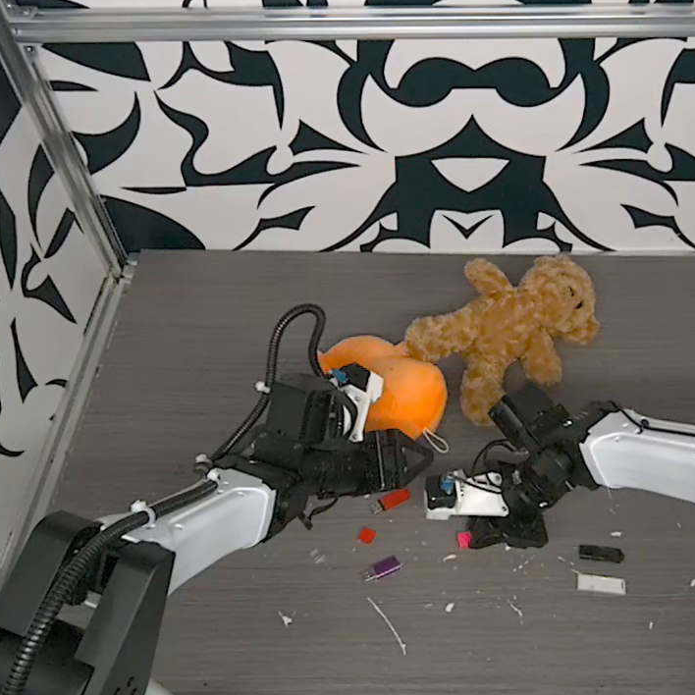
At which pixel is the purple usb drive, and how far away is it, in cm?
(385, 569), 89.8 cm
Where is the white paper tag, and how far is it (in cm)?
(603, 585), 88.4 cm
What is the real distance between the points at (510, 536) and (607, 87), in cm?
63.3
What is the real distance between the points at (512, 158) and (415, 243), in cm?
22.8
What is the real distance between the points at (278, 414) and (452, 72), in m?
0.553
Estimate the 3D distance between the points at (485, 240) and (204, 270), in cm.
47.3
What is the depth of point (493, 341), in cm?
104.5
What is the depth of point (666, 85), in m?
1.037
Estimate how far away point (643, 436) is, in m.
0.652
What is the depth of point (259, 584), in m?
0.883
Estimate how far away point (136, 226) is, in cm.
121.2
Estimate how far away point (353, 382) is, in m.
0.841
